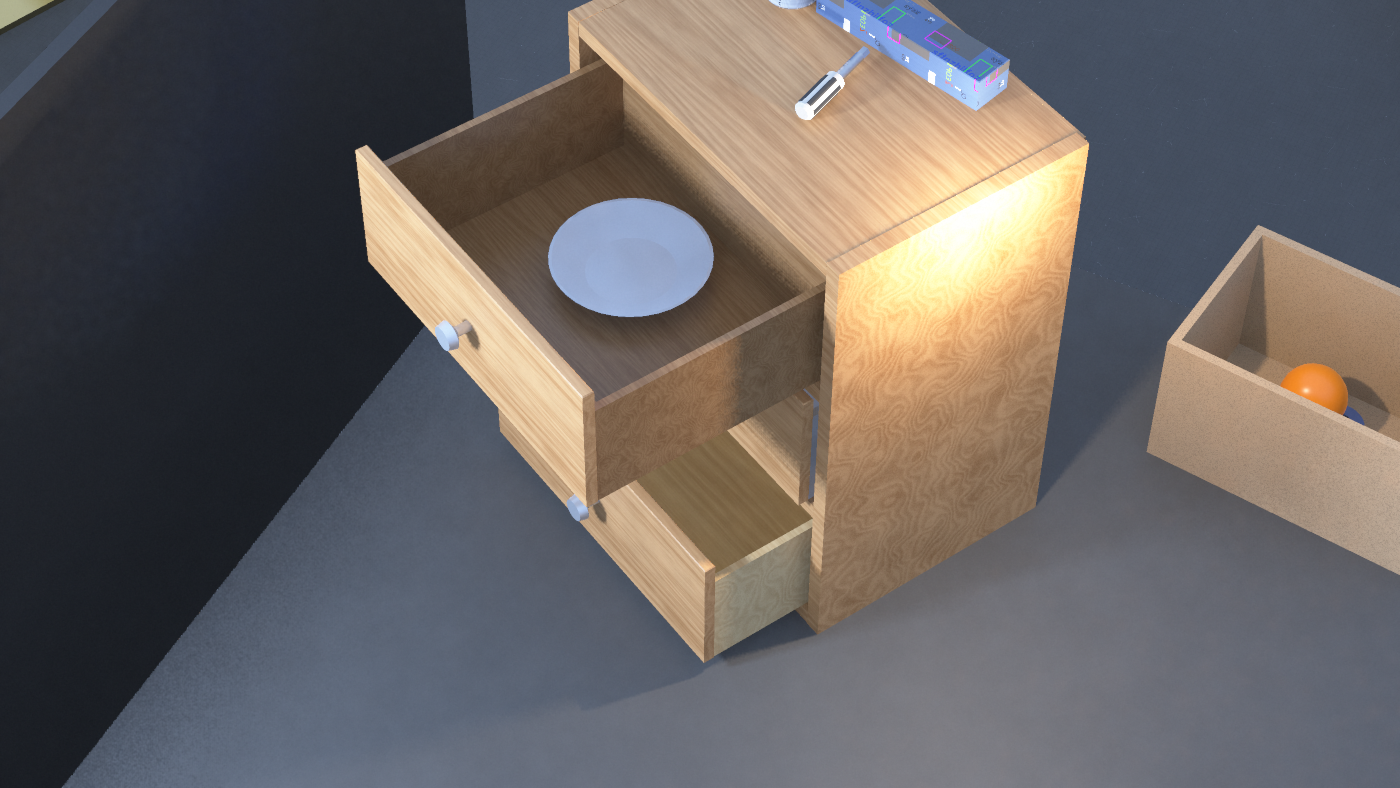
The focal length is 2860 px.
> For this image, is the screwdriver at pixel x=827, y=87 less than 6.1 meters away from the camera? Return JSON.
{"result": true}
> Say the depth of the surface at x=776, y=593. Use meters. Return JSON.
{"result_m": 2.78}
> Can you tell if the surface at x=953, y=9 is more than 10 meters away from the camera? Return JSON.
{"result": false}
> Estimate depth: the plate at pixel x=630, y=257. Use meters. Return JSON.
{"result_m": 2.67}
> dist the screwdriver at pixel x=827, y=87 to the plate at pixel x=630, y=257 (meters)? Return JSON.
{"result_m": 0.26}
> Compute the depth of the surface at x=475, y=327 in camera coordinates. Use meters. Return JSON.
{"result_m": 2.51}
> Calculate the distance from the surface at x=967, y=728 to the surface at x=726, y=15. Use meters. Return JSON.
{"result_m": 0.72}
